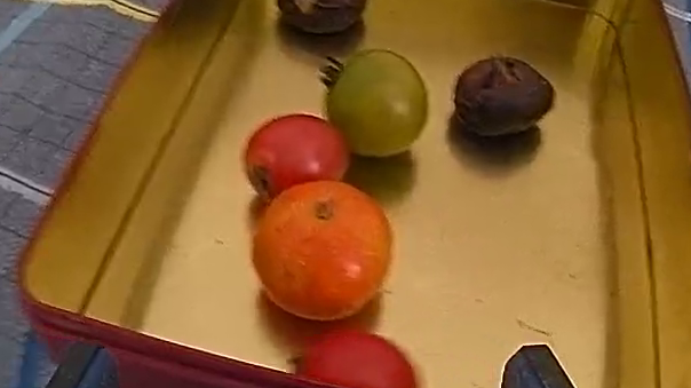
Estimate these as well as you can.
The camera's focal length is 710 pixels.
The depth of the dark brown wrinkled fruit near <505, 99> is 0.243 m.
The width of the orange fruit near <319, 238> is 0.038 m.
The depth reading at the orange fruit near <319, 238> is 0.187 m.
